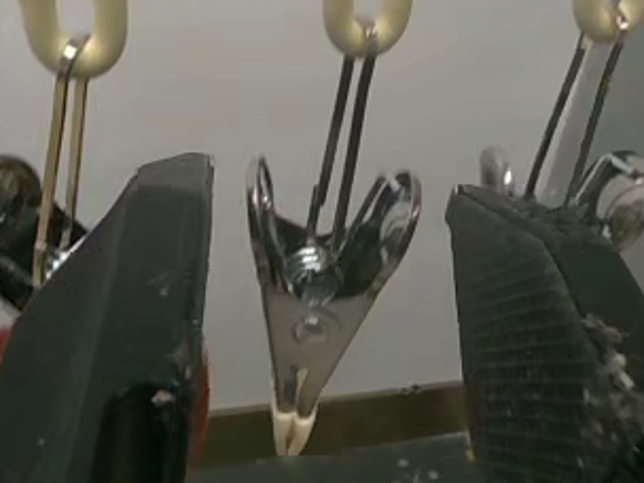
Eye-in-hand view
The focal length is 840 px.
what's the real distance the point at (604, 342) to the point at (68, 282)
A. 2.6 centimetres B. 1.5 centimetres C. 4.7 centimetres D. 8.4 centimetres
C. 4.7 centimetres
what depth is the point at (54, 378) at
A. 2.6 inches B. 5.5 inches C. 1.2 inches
A. 2.6 inches
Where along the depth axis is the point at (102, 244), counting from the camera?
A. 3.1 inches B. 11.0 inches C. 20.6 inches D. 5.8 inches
A. 3.1 inches
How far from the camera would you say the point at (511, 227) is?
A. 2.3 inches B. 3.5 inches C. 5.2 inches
B. 3.5 inches
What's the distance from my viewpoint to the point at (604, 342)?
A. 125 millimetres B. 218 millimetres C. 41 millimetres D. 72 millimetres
D. 72 millimetres
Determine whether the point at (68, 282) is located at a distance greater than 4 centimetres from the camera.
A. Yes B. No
A. Yes
